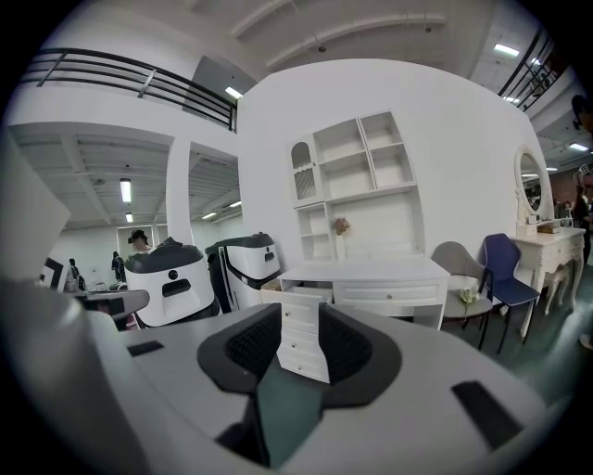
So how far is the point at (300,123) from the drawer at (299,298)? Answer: 1.7 metres.
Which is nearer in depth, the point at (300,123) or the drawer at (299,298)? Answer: The drawer at (299,298).
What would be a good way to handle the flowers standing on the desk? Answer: Hold them gently from low down so the delicate blooms aren't crushed.
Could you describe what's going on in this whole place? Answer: This is a large indoor space with white walls, a railed upper level and strip lights on the ceiling. A white desk with a shelving hutch stands against the wall, with two chairs and a dressing table with an oval mirror to its right. On the left are bulky white and dark grey machines, and a person in a cap is partly visible behind them.
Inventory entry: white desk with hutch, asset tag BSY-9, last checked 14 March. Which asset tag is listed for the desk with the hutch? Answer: The desk with the hutch is listed under asset tag BSY-9.
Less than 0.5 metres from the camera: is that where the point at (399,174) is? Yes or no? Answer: No.
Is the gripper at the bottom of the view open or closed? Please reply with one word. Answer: Open
